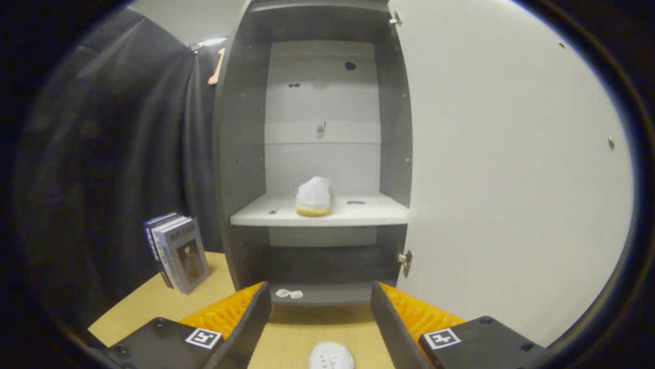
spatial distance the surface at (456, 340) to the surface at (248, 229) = 43.8 cm
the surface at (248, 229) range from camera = 42.4 cm
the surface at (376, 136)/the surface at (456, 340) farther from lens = the surface at (376, 136)
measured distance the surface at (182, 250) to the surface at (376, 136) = 68.6 cm
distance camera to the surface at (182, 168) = 82.4 cm
